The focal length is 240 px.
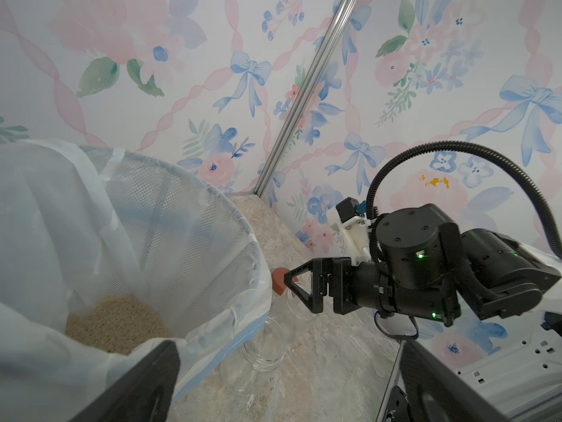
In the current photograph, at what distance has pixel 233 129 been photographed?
74.5 centimetres

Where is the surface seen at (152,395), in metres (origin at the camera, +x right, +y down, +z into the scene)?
(-0.041, 0.056, 0.077)

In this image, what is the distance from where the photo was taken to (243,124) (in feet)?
2.501

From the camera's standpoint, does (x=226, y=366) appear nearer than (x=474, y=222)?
Yes

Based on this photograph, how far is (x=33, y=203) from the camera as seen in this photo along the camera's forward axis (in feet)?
0.669

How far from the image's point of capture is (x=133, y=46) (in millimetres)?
467

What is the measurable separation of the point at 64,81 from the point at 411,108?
30.82 inches

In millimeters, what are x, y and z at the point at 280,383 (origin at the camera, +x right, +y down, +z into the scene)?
(0, 299, 431)

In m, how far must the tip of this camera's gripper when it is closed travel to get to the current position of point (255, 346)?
0.421

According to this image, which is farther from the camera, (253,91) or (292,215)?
(292,215)

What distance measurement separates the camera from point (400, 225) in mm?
236

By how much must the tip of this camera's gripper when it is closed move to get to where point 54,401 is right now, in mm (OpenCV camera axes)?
(-121, 40, 31)

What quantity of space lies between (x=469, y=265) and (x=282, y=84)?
0.721 metres

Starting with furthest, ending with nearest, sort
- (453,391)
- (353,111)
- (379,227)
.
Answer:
1. (353,111)
2. (379,227)
3. (453,391)

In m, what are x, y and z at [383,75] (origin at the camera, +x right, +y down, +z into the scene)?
(0.307, -0.377, 0.693)

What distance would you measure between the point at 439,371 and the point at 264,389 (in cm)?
42.7

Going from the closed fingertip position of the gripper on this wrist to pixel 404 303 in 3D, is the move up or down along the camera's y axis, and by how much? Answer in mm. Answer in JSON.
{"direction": "down", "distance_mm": 47}

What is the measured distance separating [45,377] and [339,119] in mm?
826

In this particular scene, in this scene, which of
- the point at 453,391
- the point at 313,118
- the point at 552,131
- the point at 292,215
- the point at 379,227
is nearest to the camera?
the point at 453,391

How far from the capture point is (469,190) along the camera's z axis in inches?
23.24

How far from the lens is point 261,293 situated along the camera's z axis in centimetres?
21.9

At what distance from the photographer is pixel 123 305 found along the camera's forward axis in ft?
1.231

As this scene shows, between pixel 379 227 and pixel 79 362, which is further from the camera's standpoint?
pixel 379 227

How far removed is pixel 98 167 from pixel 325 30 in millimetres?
769

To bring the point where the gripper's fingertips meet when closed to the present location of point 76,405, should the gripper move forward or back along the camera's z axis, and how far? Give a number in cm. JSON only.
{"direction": "forward", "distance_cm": 3.3}

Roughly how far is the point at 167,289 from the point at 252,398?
0.222 meters

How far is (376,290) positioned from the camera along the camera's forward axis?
11.06 inches
